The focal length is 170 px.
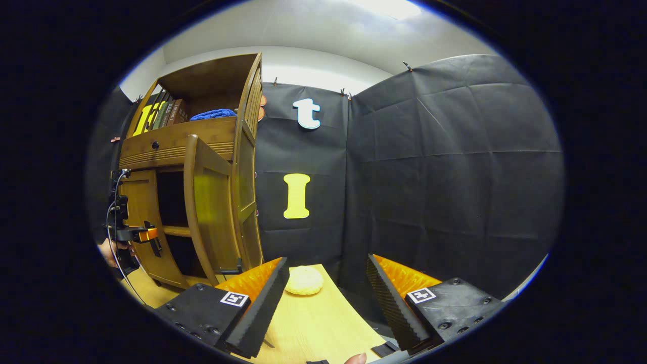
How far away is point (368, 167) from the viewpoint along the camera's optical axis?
96.7cm

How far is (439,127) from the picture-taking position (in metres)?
0.546

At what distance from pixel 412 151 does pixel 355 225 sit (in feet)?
2.098

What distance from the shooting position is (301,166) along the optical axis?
3.301ft

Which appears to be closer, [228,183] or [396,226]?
[228,183]

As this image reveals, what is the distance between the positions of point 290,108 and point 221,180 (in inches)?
35.84

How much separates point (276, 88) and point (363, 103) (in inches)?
25.52

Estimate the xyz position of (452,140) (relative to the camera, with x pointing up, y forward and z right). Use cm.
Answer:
(21.5, 50.0, 53.5)

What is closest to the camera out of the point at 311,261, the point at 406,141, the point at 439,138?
the point at 439,138

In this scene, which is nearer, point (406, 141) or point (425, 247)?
point (425, 247)

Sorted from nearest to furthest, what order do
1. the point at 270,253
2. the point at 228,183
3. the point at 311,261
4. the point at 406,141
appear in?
the point at 228,183 < the point at 406,141 < the point at 270,253 < the point at 311,261

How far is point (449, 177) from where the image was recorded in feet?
1.711

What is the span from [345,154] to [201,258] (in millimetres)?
1131

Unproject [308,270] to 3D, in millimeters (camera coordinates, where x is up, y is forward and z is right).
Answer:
(-420, 616, -73)

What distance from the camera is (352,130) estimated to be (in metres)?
1.130

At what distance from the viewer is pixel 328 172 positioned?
3.600 ft

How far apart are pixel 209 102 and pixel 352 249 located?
1399 mm

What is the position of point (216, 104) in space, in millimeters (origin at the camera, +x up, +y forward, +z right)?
(499, 627, -586)

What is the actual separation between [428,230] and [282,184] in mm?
836

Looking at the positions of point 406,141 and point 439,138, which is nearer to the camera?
point 439,138

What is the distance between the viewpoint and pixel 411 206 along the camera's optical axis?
683 millimetres

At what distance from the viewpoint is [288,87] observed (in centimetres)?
96.0

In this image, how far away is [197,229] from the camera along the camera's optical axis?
0.124 meters
